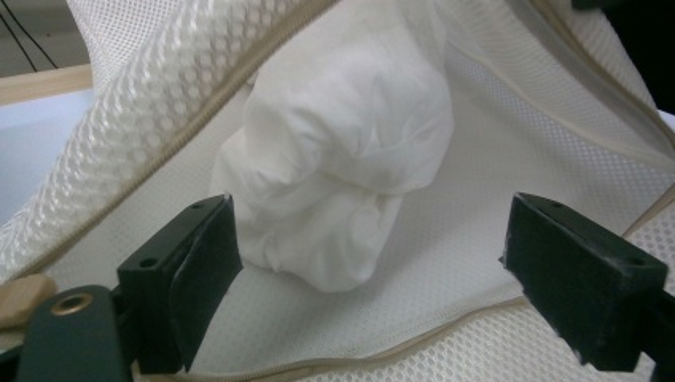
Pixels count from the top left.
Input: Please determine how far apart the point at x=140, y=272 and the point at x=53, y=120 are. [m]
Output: About 0.259 m.
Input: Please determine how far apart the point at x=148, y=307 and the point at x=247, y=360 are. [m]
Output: About 0.085 m.
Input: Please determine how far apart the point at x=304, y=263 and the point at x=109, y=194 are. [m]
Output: About 0.087 m.
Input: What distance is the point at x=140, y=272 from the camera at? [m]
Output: About 0.065 m.
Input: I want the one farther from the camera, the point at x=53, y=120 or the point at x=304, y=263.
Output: The point at x=53, y=120.
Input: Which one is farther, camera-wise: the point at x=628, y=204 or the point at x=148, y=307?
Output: The point at x=628, y=204.
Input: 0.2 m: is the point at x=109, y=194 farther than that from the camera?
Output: No.
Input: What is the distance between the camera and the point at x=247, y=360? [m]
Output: About 0.138 m.
